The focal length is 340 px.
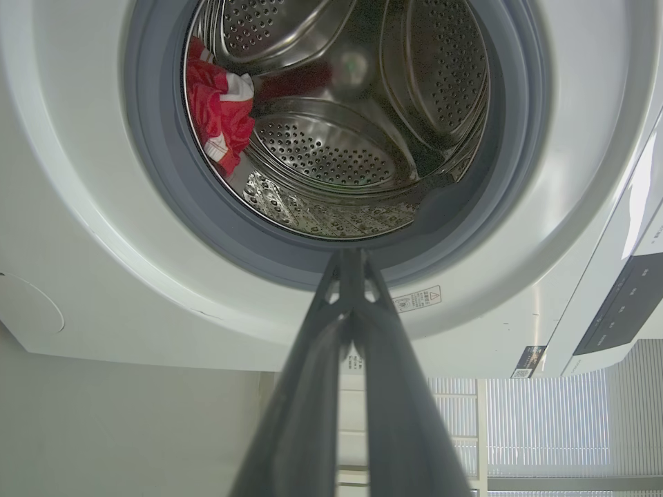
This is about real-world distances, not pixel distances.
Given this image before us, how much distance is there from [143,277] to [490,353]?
395mm

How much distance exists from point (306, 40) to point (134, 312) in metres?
0.527

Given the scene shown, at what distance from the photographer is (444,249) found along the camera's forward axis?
1.087 ft

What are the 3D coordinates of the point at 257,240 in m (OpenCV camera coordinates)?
(-0.081, -0.009, 0.383)

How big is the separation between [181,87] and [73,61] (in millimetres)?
91

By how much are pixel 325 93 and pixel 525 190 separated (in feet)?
1.598

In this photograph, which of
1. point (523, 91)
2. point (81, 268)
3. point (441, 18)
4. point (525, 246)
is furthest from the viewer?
point (441, 18)

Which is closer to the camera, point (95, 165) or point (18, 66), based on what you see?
point (18, 66)

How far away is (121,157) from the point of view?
0.318m

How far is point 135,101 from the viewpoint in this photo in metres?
0.285

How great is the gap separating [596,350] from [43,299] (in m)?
0.663

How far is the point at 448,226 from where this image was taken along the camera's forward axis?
0.334 meters

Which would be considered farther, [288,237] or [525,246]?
[288,237]

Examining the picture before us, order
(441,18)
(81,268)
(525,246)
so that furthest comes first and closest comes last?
(441,18), (81,268), (525,246)

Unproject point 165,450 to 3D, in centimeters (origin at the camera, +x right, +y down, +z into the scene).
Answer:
(-41.8, 51.0, 88.7)

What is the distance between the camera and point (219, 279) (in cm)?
39.1

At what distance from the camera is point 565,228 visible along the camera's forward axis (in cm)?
29.6

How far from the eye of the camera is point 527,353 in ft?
1.243

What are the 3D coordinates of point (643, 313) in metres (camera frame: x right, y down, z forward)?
(0.352, 0.074, 0.351)

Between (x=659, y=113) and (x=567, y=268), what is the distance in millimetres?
149

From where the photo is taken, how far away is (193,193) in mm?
342

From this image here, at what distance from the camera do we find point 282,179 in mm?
745

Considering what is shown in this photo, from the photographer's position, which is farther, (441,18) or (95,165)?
(441,18)
